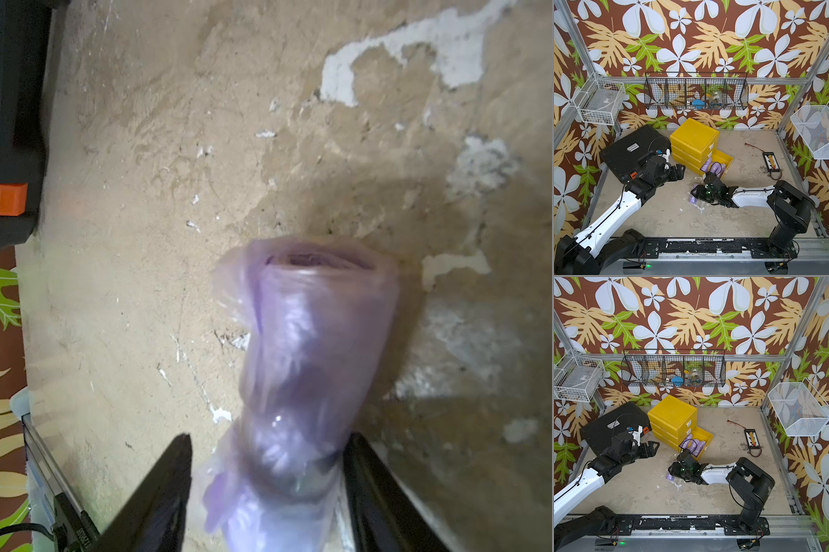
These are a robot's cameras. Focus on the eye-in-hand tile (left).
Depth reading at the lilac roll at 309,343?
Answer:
3.1 inches
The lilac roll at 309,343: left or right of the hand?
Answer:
right
